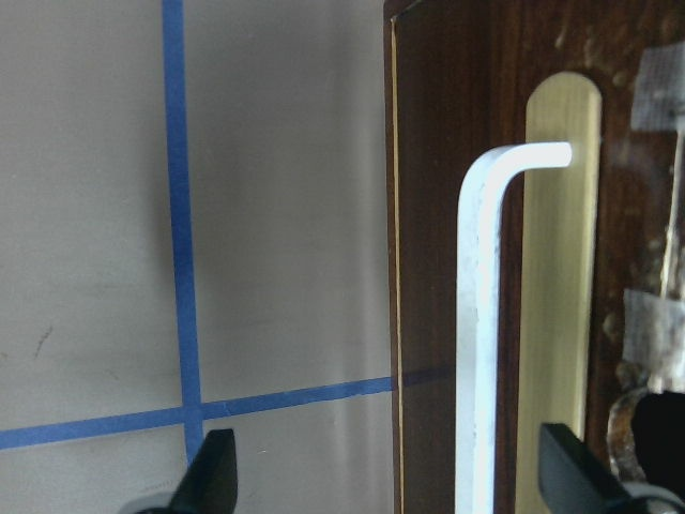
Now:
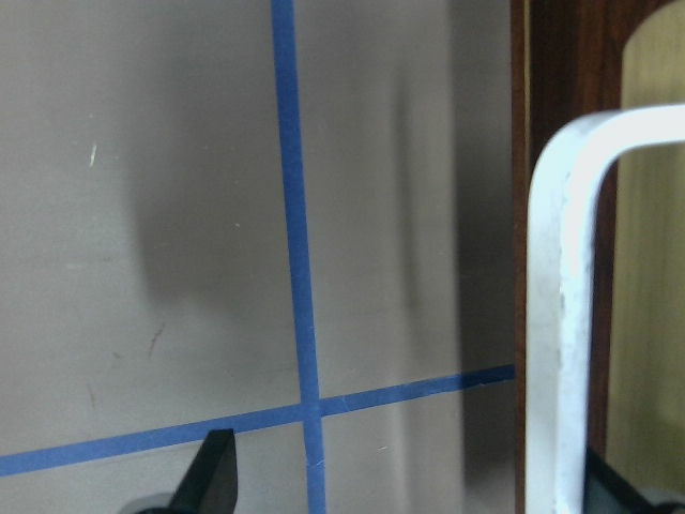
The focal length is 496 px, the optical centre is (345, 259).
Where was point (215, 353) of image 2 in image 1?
[100, 357]
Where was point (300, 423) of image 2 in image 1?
[181, 425]
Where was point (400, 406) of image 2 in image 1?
[280, 412]
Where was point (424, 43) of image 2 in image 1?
[303, 89]
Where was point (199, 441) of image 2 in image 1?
[82, 439]
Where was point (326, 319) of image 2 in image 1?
[209, 329]
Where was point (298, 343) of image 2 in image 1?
[181, 350]
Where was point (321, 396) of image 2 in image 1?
[203, 401]
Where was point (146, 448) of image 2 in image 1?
[29, 443]
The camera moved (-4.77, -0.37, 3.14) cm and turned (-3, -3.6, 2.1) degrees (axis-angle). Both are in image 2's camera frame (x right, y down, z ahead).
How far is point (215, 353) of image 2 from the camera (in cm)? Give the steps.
In image 1: (100, 357)
Lens distortion: small
Corrected for the turn = (100, 357) rotated by (3, 3.6, -2.1) degrees = (143, 336)
Disparity in x = 143 - 215 = -72 px
Pixels from centre = 143 - 345 = -202 px
Depth = (focal length × move right - pixels from centre × move ahead) / disparity = (496 × (-4.77) - (-202) × 3.14) / (-72) = (-2365.92 - (-634.28)) / (-72) = -1731.64 / (-72) = 24.1 cm
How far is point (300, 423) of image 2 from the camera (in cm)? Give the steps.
In image 1: (181, 425)
Lens distortion: small
Corrected for the turn = (181, 425) rotated by (3, 3.6, -2.1) degrees = (223, 399)
Disparity in x = 223 - 300 = -77 px
Pixels from centre = 223 - 345 = -122 px
Depth = (focal length × move right - pixels from centre × move ahead) / disparity = (496 × (-4.77) - (-122) × 3.14) / (-77) = (-2365.92 - (-383.08)) / (-77) = -1982.84 / (-77) = 25.8 cm
